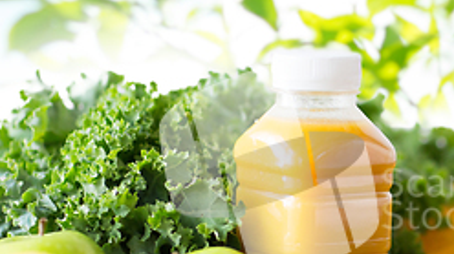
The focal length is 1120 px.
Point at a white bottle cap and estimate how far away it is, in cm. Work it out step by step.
Position in the image: (315, 70)
Edges: (271, 70), (359, 70)
Span in pixels = 359 - 271 = 88 px
Real span ≈ 3.8 cm
Depth = focal length * real span / span in pixels = 1120 * 3.8 / 88 = 48.4 cm
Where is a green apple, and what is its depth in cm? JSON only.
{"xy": [48, 245], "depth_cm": 47.6}
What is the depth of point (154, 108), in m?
0.534
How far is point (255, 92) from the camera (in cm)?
55.9
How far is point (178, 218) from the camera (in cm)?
50.5
